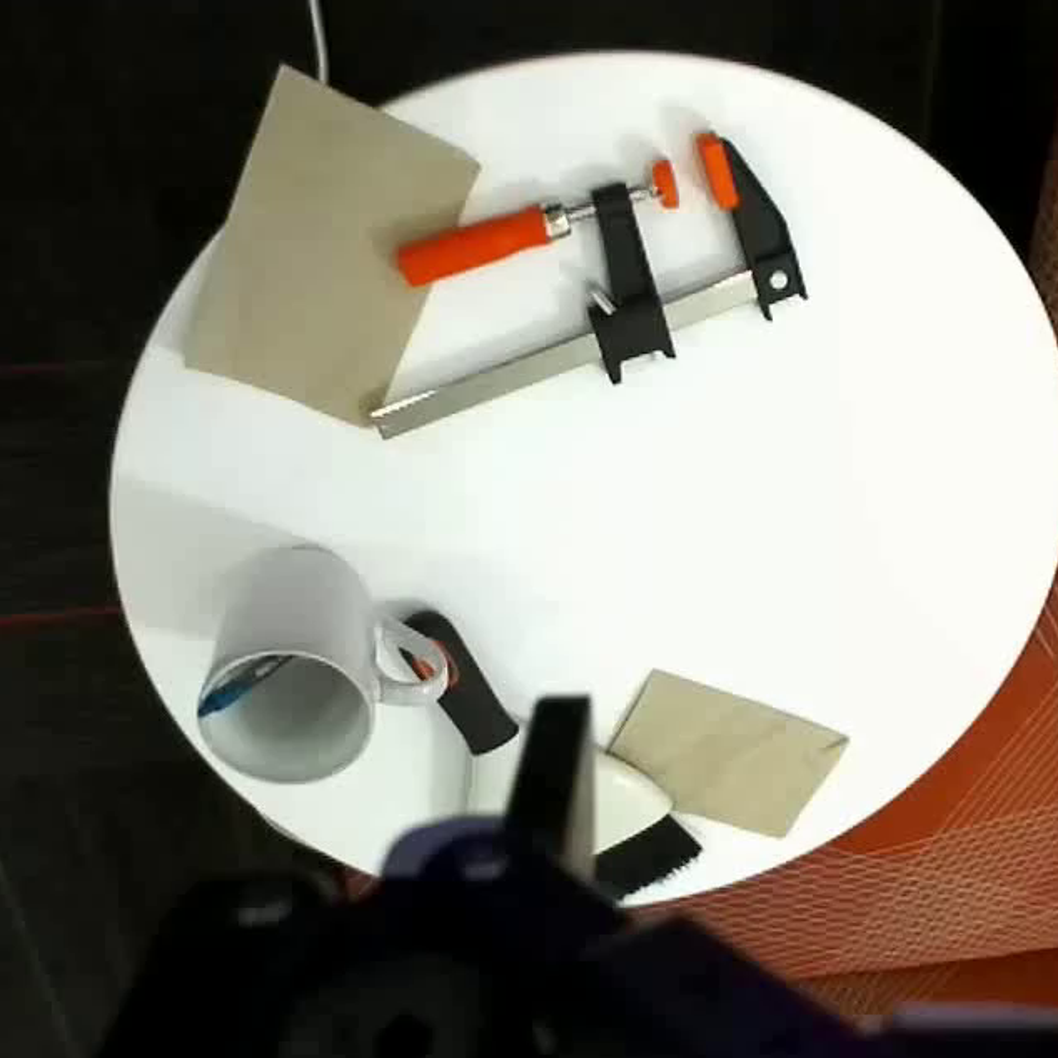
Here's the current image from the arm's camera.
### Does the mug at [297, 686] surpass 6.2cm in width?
Yes

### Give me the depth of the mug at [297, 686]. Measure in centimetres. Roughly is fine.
72cm

